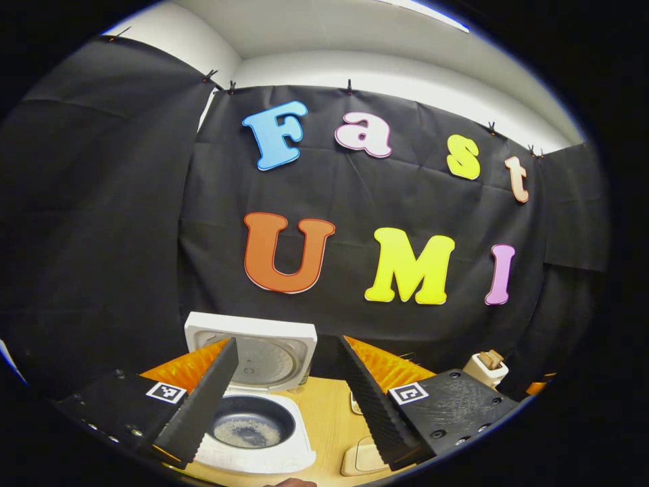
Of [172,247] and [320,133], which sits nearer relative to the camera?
[320,133]

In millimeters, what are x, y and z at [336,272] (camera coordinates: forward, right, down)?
(364, 21, 57)

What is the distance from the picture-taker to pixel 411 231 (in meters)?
0.349

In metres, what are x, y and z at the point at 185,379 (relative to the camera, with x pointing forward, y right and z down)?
(0.068, -0.064, 0.076)

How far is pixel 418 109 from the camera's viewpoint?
314 mm

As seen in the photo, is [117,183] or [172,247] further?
[172,247]

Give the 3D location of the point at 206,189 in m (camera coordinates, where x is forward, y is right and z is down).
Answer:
(0.382, -0.238, -0.128)

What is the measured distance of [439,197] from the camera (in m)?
0.342

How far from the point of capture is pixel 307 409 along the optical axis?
265 mm

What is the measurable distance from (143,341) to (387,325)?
617 mm

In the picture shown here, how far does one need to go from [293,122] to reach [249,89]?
158 millimetres

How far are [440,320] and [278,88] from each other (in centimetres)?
62.2

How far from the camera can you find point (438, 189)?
339 millimetres

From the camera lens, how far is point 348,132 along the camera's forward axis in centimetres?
32.1

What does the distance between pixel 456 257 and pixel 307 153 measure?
345 millimetres

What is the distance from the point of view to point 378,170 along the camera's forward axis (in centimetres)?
33.5

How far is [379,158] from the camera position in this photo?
0.329 m

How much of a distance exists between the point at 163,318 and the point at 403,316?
586 millimetres

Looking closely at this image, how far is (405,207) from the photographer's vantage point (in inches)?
13.51

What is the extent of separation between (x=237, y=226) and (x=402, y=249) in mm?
303
